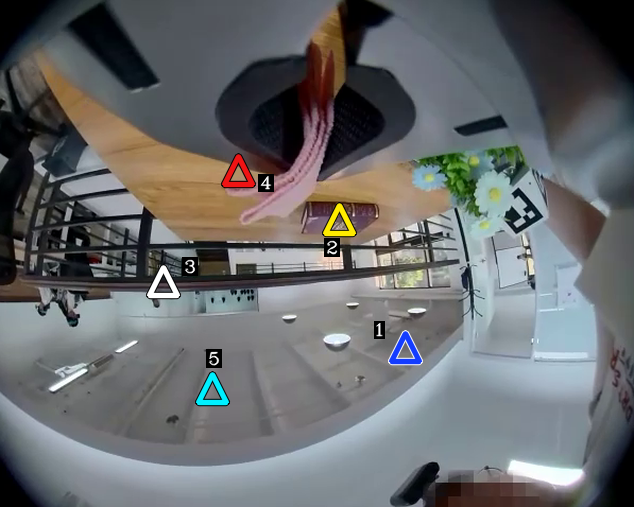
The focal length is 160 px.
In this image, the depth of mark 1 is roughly 3.84 meters.
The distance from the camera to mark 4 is 0.27 meters.
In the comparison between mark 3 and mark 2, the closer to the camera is mark 2.
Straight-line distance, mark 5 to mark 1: 5.00 meters.
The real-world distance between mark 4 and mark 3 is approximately 0.74 meters.
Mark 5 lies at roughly 2.57 meters from the camera.
